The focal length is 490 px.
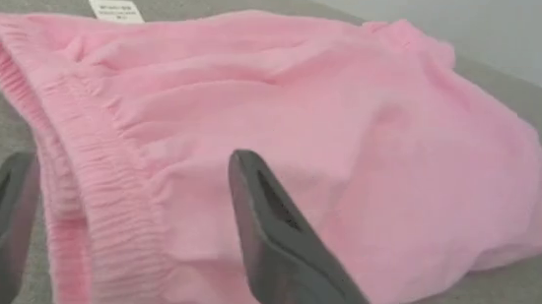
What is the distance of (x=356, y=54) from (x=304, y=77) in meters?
0.058

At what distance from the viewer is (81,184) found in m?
0.120

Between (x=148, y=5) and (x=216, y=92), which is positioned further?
(x=148, y=5)

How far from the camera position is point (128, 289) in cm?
12.1

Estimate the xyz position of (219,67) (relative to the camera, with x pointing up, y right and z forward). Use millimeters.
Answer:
(36, -22, 207)

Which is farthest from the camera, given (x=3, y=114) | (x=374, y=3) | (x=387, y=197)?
(x=374, y=3)

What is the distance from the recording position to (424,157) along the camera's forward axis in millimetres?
250

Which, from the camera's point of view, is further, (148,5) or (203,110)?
(148,5)

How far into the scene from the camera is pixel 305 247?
0.277 ft

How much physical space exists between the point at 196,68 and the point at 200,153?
5.4cm

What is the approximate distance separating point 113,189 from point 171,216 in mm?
18

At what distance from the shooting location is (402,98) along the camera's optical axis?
27.9cm

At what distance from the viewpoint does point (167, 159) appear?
0.141m

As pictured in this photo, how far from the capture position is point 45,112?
13.4 centimetres

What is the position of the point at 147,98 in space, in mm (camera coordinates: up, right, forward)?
(17, -41, 158)

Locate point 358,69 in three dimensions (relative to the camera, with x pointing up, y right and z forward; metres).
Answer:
(0.046, 0.047, 0.287)

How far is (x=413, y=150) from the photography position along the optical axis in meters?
0.249

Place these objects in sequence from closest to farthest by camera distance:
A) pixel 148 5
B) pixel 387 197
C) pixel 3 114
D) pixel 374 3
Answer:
pixel 3 114 < pixel 387 197 < pixel 148 5 < pixel 374 3

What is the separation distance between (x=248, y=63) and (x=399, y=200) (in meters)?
0.086

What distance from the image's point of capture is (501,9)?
68.1cm

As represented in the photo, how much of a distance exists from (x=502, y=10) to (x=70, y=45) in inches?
25.24

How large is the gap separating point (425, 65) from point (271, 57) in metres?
0.129

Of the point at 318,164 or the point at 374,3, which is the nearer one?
the point at 318,164
